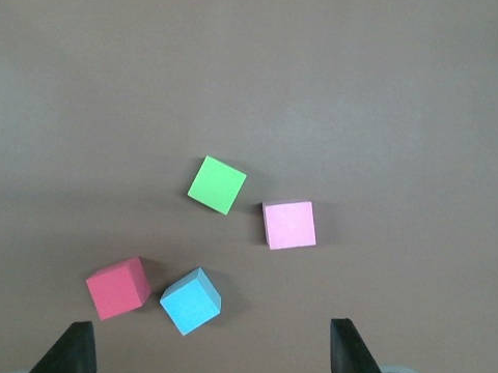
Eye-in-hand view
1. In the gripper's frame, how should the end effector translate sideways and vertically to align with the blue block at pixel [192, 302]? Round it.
0.05m to the left and 0.15m down
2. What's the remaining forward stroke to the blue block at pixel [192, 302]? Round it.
0.36m
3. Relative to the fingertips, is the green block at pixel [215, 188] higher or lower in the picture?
higher
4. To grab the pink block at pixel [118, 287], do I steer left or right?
left
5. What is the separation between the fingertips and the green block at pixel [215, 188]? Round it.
0.37m
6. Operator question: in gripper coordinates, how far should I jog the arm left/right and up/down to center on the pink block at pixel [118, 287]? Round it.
0.15m to the left and 0.13m down
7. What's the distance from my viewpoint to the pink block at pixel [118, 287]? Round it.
0.54m
